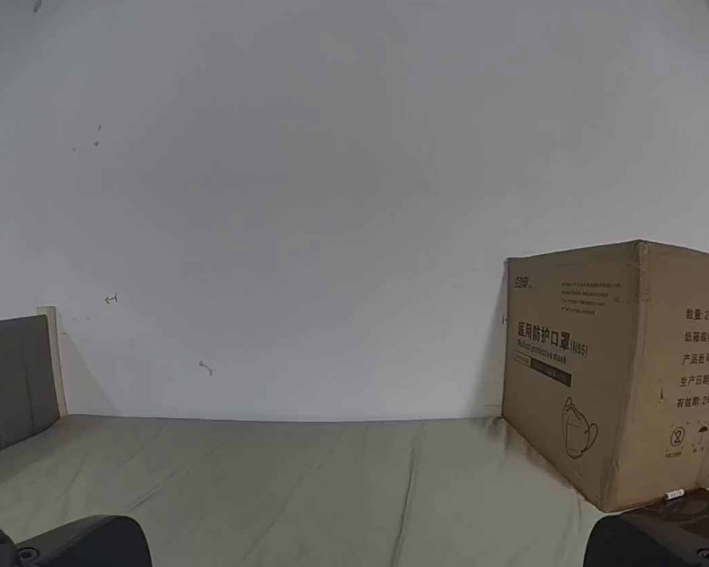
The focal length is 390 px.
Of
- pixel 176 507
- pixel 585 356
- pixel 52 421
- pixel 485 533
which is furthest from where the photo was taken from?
pixel 52 421

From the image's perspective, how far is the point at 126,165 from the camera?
1108 mm

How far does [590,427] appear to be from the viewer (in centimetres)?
62.7

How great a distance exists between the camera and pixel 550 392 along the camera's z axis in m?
0.811

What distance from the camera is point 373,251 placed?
3.699ft

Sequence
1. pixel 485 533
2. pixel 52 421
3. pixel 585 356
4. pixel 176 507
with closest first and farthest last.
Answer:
1. pixel 485 533
2. pixel 176 507
3. pixel 585 356
4. pixel 52 421

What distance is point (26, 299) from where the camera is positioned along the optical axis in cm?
109.1

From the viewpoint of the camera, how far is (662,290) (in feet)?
1.719

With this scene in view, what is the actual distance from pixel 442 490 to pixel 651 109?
152.2 centimetres

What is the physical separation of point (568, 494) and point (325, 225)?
92.3 centimetres

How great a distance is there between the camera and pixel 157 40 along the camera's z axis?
111.1 cm

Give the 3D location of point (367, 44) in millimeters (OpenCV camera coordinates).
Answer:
(36, -780, 1125)

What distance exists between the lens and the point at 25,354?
2.977 ft

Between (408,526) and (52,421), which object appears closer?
(408,526)

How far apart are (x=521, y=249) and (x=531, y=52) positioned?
0.709 m

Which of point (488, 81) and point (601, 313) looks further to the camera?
point (488, 81)

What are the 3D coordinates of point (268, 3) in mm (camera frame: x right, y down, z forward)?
(-295, -985, 1120)

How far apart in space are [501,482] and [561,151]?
3.383 feet

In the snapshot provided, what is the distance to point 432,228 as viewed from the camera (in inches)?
44.52

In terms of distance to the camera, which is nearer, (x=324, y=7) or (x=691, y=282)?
(x=691, y=282)

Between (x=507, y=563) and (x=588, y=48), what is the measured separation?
5.241 ft

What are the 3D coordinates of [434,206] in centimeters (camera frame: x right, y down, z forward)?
(23.4, -23.2, 113.1)

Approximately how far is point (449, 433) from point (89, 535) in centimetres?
102.9
